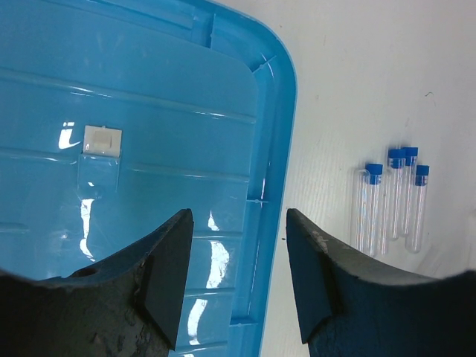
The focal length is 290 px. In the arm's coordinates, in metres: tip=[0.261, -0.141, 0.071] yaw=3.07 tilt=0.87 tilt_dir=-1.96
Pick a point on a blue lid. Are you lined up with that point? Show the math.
Blue lid: at (375, 169)
Spot straight below the gripper: (211, 201)
Offset right in the image ≈ 0.142 m
Offset up in the image ≈ 0.019 m
Image right, in the arm's axes = (cos(yaw), sin(yaw)) = (cos(3.07), sin(3.07)) = (-0.997, 0.072)
Image up, in the arm's axes = (-sin(yaw), cos(yaw)) = (-0.072, -0.997)
Move = offset right × image right + offset up × image up = 0.142 × (-0.997, 0.072) + 0.019 × (-0.072, -0.997) = (-0.143, -0.009) m
Goal = tip + move = (0.261, -0.141) + (-0.143, -0.009) = (0.118, -0.150) m
Length of the move = √((-0.143)² + (-0.009)²) = 0.143 m
Lined up (within 0.02 m)? 0.143 ≥ 0.02, so no
